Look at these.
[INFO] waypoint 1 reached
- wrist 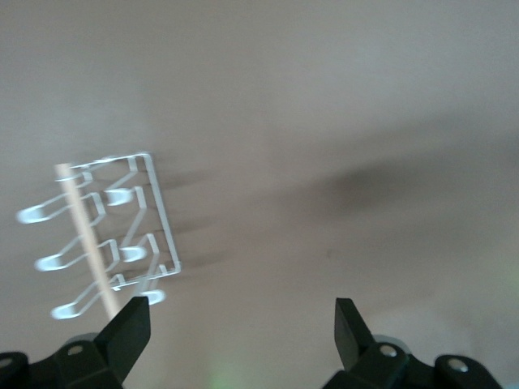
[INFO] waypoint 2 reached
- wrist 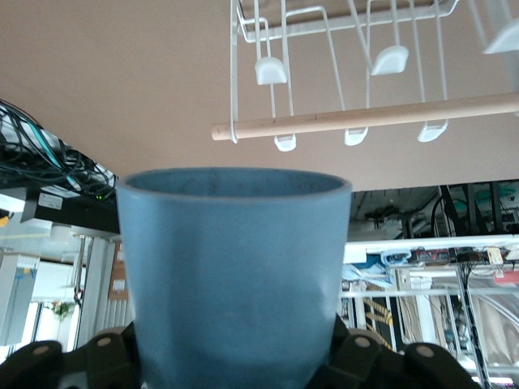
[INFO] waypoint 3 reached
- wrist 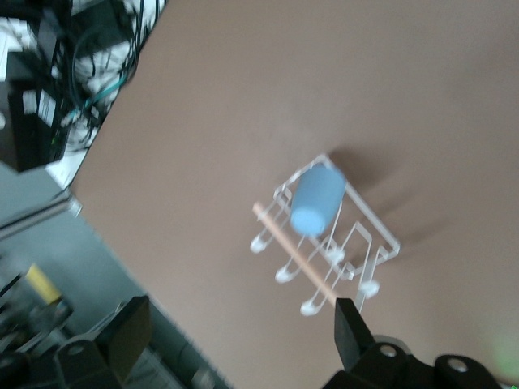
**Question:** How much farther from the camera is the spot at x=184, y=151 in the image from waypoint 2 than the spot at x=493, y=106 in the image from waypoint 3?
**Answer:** 22.4 centimeters

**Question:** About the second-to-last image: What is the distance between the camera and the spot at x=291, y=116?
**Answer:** 24.7 centimeters

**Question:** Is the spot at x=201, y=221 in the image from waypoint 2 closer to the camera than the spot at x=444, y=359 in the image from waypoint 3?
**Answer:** yes

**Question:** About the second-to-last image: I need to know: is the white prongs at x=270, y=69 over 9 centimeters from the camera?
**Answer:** yes

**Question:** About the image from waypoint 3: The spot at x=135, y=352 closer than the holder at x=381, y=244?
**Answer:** yes

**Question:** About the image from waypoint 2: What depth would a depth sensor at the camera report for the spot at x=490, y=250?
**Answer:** 203.3 centimeters

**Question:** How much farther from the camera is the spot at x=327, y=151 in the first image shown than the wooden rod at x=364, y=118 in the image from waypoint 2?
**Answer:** 36.1 centimeters

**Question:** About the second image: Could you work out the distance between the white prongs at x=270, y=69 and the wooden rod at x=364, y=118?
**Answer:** 8.3 centimeters

